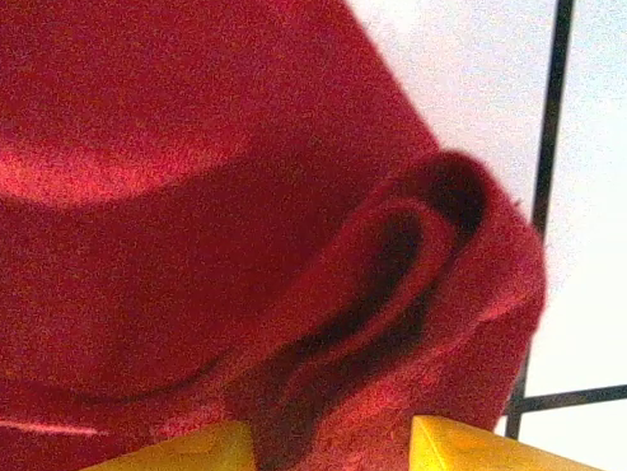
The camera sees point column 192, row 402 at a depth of 9 centimetres.
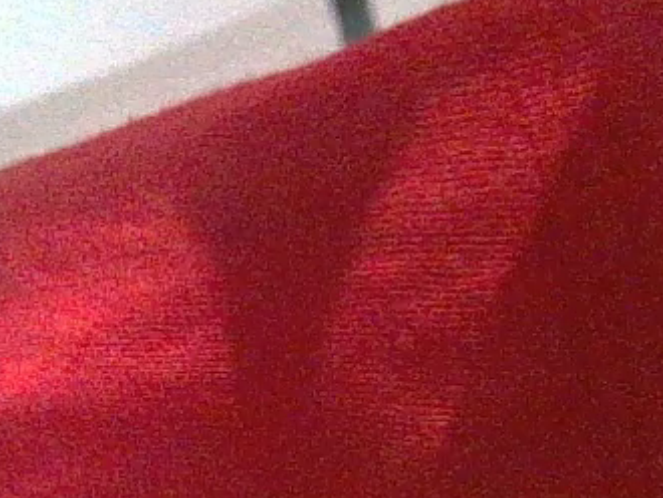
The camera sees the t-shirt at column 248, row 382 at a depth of 9 centimetres.
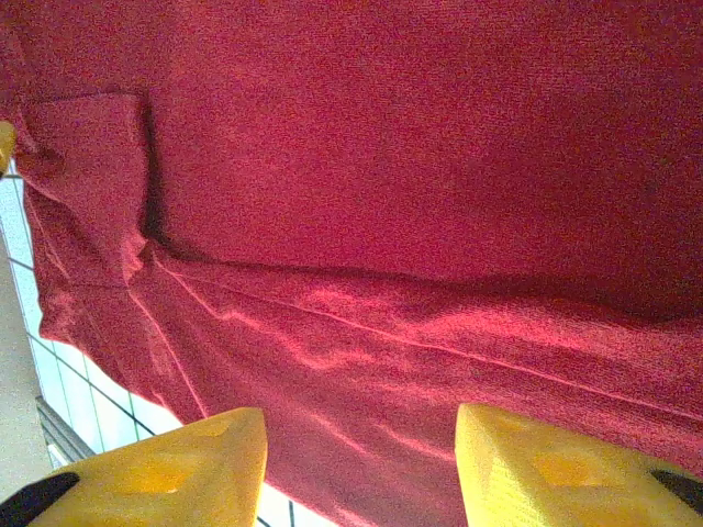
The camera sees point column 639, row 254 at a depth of 10 centimetres.
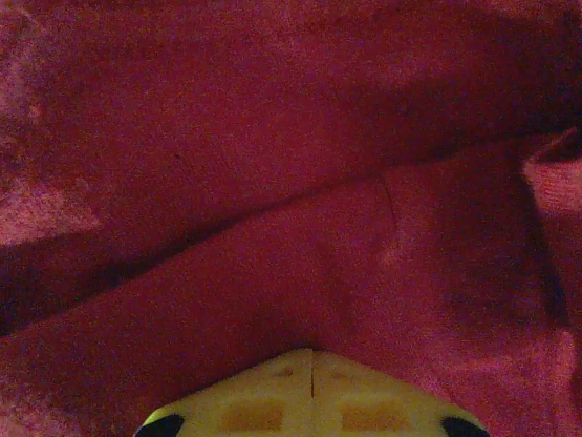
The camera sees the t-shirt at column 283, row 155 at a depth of 8 centimetres.
